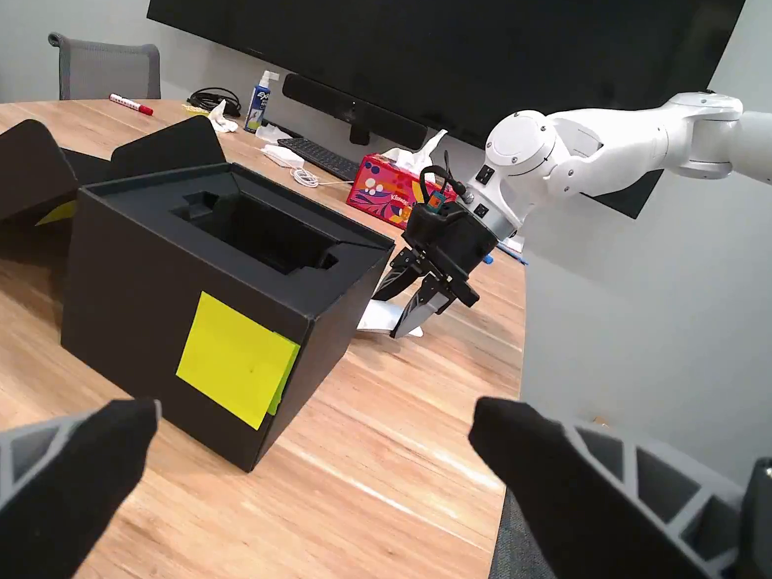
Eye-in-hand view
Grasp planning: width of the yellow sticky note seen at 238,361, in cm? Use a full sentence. The span of the yellow sticky note seen at 238,361 from edge to edge is 8.3 centimeters.
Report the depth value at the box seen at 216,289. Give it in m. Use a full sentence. The distance between the lens and the box seen at 216,289 is 0.337 meters.
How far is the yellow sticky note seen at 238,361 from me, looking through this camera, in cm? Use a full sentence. The camera sees the yellow sticky note seen at 238,361 at a depth of 35.3 centimeters.
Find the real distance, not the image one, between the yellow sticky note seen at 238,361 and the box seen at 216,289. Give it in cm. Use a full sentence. The straight-line distance between the yellow sticky note seen at 238,361 and the box seen at 216,289 is 5.7 centimeters.
